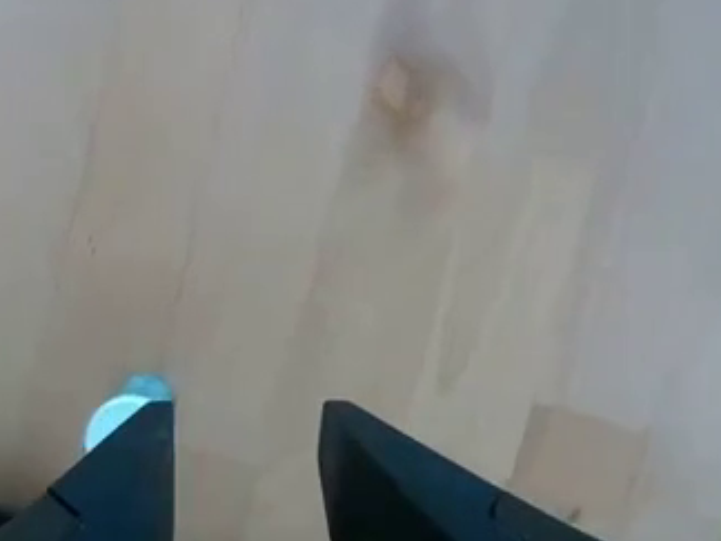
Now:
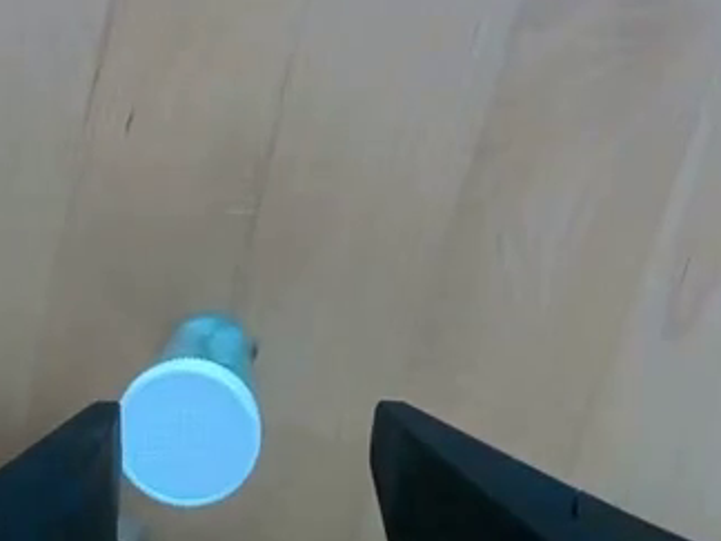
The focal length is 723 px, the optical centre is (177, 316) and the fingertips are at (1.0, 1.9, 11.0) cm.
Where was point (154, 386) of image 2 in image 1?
[111, 411]
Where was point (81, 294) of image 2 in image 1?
[57, 355]
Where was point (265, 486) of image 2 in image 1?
[181, 491]
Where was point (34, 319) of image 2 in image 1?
[21, 371]
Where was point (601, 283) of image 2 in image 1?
[398, 352]
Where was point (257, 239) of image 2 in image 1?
[176, 323]
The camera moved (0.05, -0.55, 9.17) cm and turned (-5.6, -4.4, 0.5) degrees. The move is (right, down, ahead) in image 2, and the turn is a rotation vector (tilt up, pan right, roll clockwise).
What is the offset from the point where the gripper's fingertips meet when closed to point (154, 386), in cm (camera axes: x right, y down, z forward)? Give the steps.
In image 1: (111, 411)
Lens distortion: small
Corrected for the turn = (111, 411) rotated by (5.6, 4.4, -0.5) degrees = (168, 340)
Parallax in y = 340 - 386 = -46 px
Pixels from centre = 340 - 316 = 24 px
Depth = (focal length * move down - pixels from centre * move ahead) / parallax = (723 * (-0.55) - 24 * 9.17) / (-46) = (-397.65 - 220.08) / (-46) = -617.73 / (-46) = 13.4 cm
Right of the camera = (x - centre x) * depth / focal length = (154 - 177) * 13.4 / 723 = -0.4 cm
Down from the camera = (y - centre y) * depth / focal length = (386 - 316) * 13.4 / 723 = 1.3 cm
From the fingertips = (right, down, depth) - fingertips = (-0.4, 1.3, 13.4) - (1.0, 1.9, 11.0) = (-1.4, -0.6, 2.4) cm
Between the fingers? no
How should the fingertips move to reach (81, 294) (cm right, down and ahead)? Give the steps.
In image 1: (57, 355)
Lens distortion: small
Corrected for the turn = (57, 355) rotated by (5.6, 4.4, -0.5) degrees = (114, 285)
Parallax in x = 114 - 81 = 33 px
Pixels from centre = 114 - 177 = -63 px
Depth = (focal length * move right - pixels from centre * move ahead) / parallax = (723 * 0.05 - (-63) * 9.17) / 33 = (36.15 - (-577.71)) / 33 = 613.86 / 33 = 18.6 cm
Right of the camera = (x - centre x) * depth / focal length = (81 - 177) * 18.6 / 723 = -2.5 cm
Down from the camera = (y - centre y) * depth / focal length = (294 - 316) * 18.6 / 723 = -0.6 cm
From the fingertips = (right, down, depth) - fingertips = (-2.5, -0.6, 18.6) - (1.0, 1.9, 11.0) = (-3.5, -2.5, 7.6) cm
Between the fingers? no
